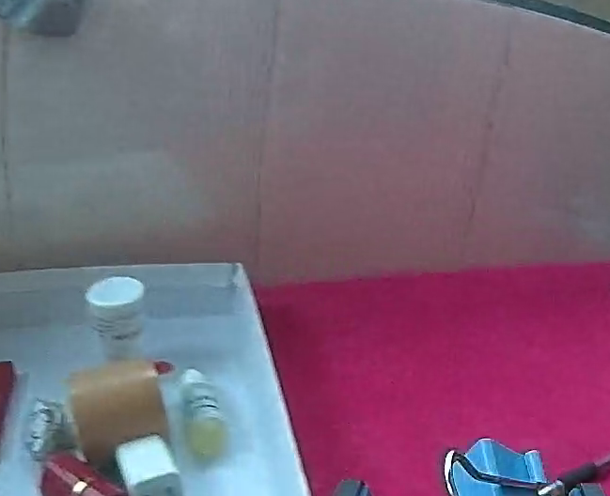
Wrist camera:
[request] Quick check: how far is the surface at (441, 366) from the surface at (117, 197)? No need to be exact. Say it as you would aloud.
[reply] twenty-seven centimetres
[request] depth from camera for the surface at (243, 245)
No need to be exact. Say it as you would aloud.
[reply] forty-six centimetres
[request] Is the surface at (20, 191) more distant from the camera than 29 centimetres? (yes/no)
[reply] yes
